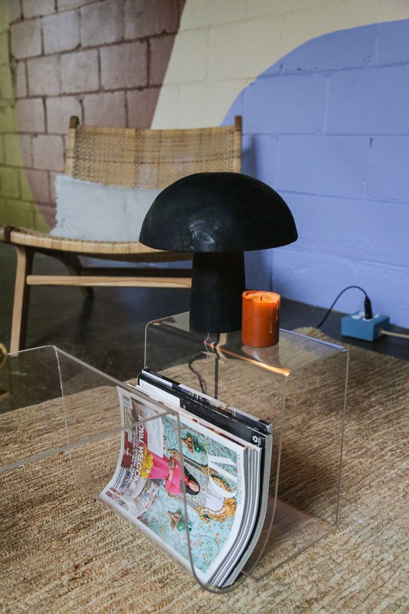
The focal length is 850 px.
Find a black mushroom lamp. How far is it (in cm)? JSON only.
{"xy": [218, 237], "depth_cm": 145.9}
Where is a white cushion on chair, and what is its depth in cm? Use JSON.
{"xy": [99, 211], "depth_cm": 269.3}
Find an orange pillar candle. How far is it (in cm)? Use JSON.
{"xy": [260, 318], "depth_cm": 150.3}
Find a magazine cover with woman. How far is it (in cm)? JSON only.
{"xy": [199, 478], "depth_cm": 146.9}
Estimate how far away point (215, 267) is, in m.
1.573
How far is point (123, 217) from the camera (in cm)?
267.2
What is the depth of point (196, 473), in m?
1.473
